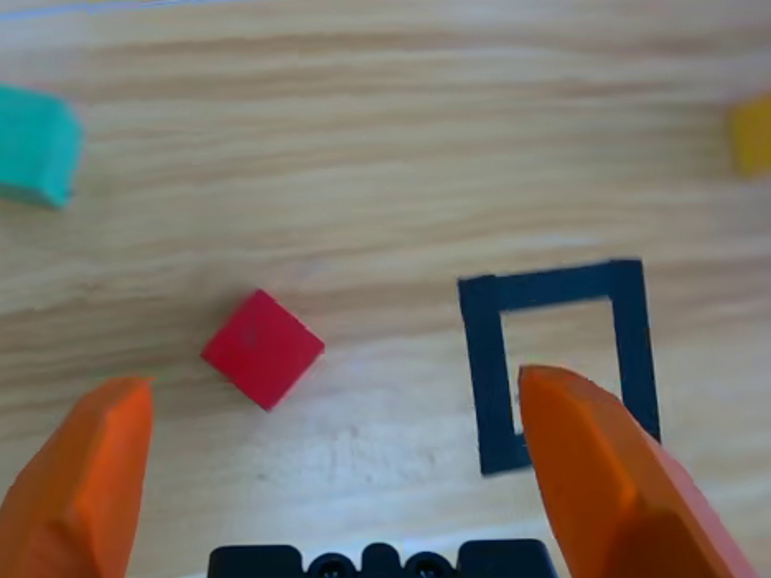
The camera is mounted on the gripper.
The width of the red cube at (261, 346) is 4.0 cm.
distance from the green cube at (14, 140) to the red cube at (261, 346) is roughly 13.6 cm
